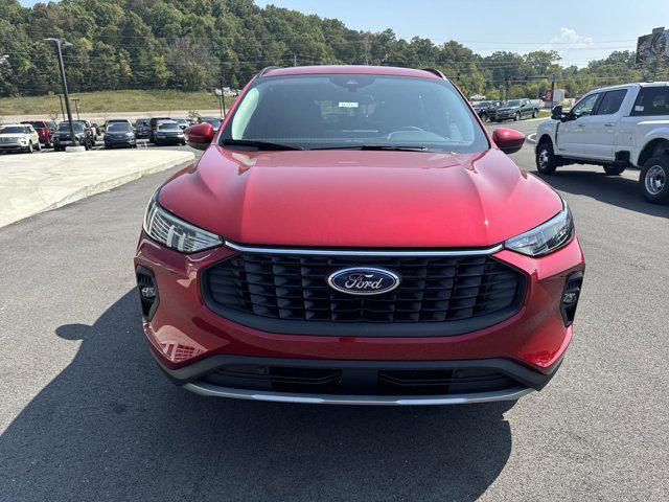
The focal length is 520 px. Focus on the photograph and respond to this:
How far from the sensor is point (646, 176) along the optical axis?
9.00 meters

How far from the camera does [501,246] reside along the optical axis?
2.07 meters

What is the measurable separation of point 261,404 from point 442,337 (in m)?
1.21

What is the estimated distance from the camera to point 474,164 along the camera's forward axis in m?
2.69

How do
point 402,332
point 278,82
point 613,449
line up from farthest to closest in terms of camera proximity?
point 278,82 > point 613,449 > point 402,332

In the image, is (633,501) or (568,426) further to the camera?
(568,426)

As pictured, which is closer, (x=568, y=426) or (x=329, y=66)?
(x=568, y=426)

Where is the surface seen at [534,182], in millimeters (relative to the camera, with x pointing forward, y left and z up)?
(2656, -1019, 349)

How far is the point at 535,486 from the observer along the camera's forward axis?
7.22 feet

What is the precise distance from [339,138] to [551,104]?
71382mm

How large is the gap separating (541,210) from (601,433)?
116 centimetres

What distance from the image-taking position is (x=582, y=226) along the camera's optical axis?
7113 millimetres

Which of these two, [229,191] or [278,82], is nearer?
[229,191]

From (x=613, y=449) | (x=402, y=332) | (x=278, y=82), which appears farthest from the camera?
(x=278, y=82)

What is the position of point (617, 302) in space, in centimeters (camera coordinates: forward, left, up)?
(434, -235, -43)

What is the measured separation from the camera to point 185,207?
2.29m

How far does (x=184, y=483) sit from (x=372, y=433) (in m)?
0.89

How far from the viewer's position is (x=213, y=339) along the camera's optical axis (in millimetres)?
2076

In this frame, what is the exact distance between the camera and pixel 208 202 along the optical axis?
2270mm

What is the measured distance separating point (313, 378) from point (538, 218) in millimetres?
1186

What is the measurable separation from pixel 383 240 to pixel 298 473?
1103 mm

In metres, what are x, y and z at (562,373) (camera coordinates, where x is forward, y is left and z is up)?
(3.15, -1.38, -0.74)

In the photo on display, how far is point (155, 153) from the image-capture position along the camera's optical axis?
21797mm
